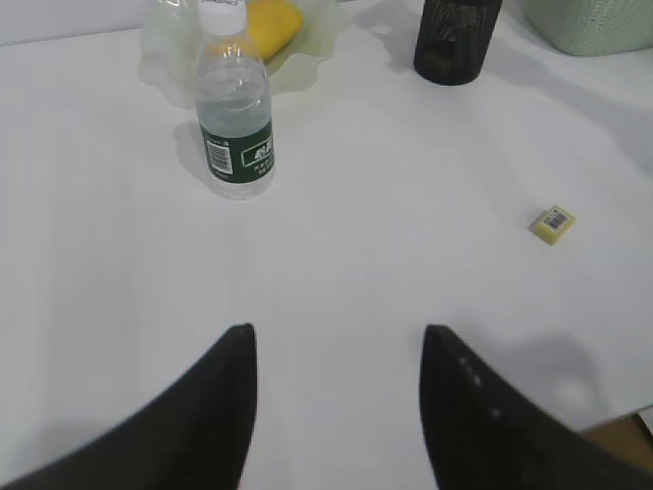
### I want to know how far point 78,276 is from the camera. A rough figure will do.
Along the camera's viewing axis, point 78,276 is 16 inches out.

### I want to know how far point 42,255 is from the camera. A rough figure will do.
Along the camera's viewing axis, point 42,255 is 16 inches out.

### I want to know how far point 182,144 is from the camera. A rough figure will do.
Along the camera's viewing axis, point 182,144 is 19 inches out.

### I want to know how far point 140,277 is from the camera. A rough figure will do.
Along the camera's viewing axis, point 140,277 is 16 inches out.

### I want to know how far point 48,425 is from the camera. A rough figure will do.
Along the camera's viewing axis, point 48,425 is 13 inches out.

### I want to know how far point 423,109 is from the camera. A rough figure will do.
Along the camera's viewing axis, point 423,109 is 21 inches out.

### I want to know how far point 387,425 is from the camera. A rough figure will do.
Point 387,425 sits 13 inches from the camera.

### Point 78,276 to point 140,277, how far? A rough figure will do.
The Euclidean distance from point 78,276 to point 140,277 measures 2 inches.

